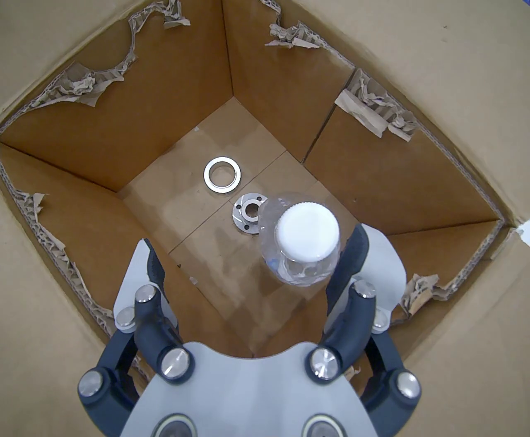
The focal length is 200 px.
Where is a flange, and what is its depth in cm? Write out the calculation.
Location: (246, 212)
Endpoints: (242, 231), (252, 192)
Span in the image = sqrt((252 - 242)^2 + (231 - 192)^2) = 40 px
True span: about 5.4 cm
Depth = focal length * true span / span in the image = 200 * 5.4 / 40 = 27.0 cm
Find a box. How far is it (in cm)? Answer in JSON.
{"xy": [123, 103], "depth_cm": 18.4}
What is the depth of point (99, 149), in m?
0.205
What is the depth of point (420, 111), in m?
0.125
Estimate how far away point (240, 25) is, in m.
0.170
